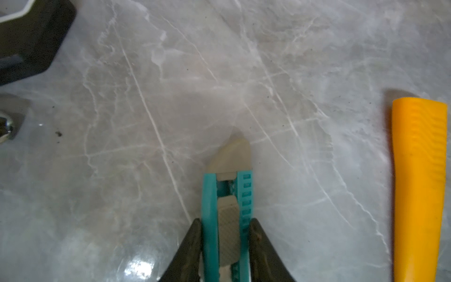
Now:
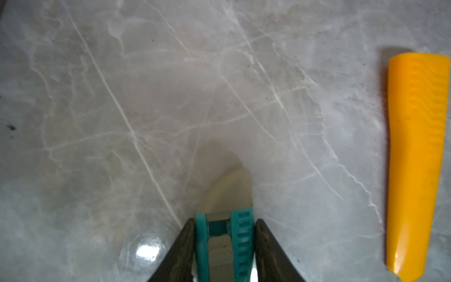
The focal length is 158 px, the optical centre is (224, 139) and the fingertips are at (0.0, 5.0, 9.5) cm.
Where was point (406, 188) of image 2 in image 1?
[412, 220]
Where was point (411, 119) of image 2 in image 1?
[413, 155]
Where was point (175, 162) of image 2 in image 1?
[198, 177]
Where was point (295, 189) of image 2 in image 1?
[306, 212]
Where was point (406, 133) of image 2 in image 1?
[410, 168]
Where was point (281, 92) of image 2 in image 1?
[296, 122]
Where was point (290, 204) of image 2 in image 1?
[301, 227]
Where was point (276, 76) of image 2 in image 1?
[291, 107]
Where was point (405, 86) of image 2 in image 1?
[407, 125]
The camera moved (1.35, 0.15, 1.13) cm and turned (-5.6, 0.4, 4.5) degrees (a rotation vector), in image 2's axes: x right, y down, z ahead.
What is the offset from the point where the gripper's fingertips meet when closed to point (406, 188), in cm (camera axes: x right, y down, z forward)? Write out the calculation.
Match in image 1: (412, 220)
Lens distortion: small
Corrected for the turn = (412, 220) rotated by (5.6, -0.4, -4.5) degrees = (407, 187)
Shift in x = 407 - 406 = 1 px, too small to triangulate
Depth by eye ≈ 10.1 cm
Right of the camera = (x - centre x) × depth / focal length = (406 - 224) × 10.1 / 158 = 11.6 cm
Down from the camera = (y - centre y) × depth / focal length = (188 - 139) × 10.1 / 158 = 3.1 cm
Offset = (right, down, depth) - fingertips = (11.6, 3.1, 10.1) - (0.0, 5.0, 9.5) = (11.6, -1.9, 0.6) cm
If I closed now, would that point be between the fingertips? no
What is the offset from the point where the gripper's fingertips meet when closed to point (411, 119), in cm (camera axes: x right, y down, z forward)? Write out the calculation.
Match in image 1: (413, 155)
Lens distortion: small
Corrected for the turn = (413, 155) rotated by (5.6, -0.4, -4.5) degrees = (410, 125)
Shift in y = 125 - 119 = 6 px, too small to triangulate
Depth by eye ≈ 10.0 cm
Right of the camera = (x - centre x) × depth / focal length = (411 - 224) × 10.0 / 158 = 11.8 cm
Down from the camera = (y - centre y) × depth / focal length = (119 - 139) × 10.0 / 158 = -1.3 cm
Offset = (right, down, depth) - fingertips = (11.8, -1.3, 10.0) - (0.0, 5.0, 9.5) = (11.8, -6.3, 0.5) cm
If I closed now, would that point be between the fingertips? no
